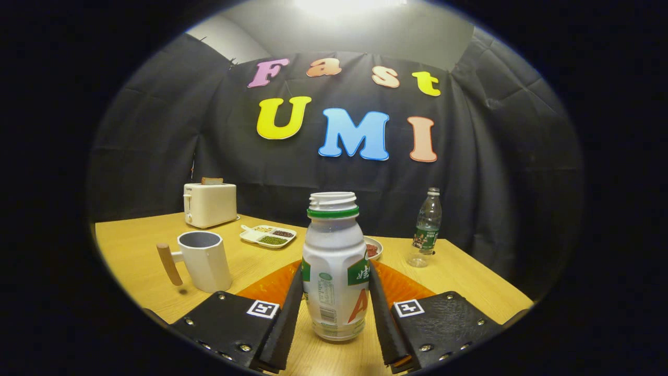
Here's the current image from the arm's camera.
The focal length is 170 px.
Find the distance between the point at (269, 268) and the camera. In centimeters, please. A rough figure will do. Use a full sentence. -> The distance from the camera to the point at (269, 268) is 27cm.
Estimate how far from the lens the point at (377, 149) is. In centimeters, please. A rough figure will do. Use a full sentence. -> The camera sees the point at (377, 149) at a depth of 75cm.
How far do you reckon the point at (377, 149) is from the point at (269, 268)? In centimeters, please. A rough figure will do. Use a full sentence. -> distance from the point at (377, 149) to the point at (269, 268) is roughly 69cm
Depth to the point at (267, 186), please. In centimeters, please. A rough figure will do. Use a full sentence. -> The distance between the lens and the point at (267, 186) is 77cm.
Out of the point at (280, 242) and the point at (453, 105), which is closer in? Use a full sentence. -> Comparing how far the point at (280, 242) and the point at (453, 105) are from the camera, the nearer is the point at (280, 242).
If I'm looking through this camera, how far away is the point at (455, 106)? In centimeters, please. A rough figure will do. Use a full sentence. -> The point at (455, 106) appears at a camera distance of 70cm.
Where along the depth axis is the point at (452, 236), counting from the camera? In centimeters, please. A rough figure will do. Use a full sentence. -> Measured from the camera, the point at (452, 236) is 73cm away.
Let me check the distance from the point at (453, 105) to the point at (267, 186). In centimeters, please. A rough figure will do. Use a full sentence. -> Between the point at (453, 105) and the point at (267, 186), the distance is 118cm.
